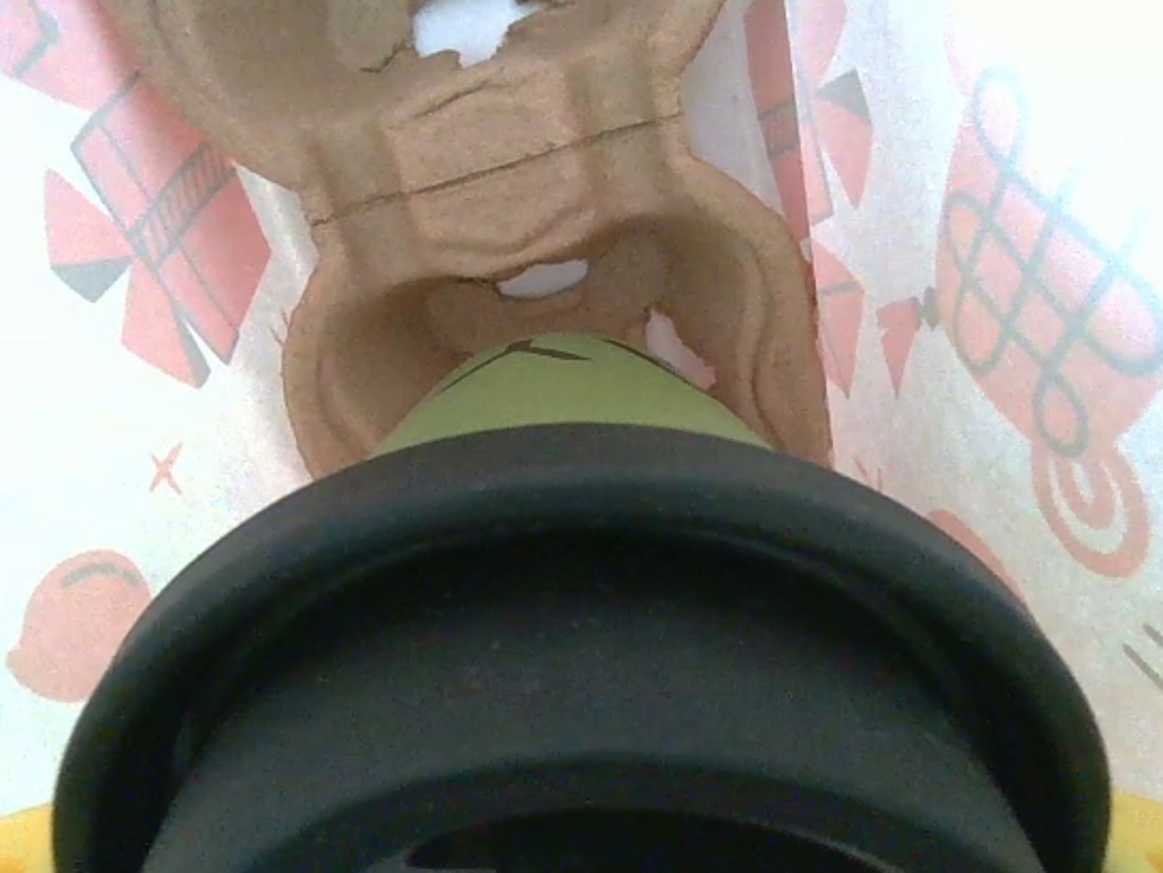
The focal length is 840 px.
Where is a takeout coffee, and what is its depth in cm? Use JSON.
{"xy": [578, 665], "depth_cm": 5.1}
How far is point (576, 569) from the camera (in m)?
0.06
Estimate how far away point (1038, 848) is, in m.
0.07
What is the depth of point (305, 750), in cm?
5.2
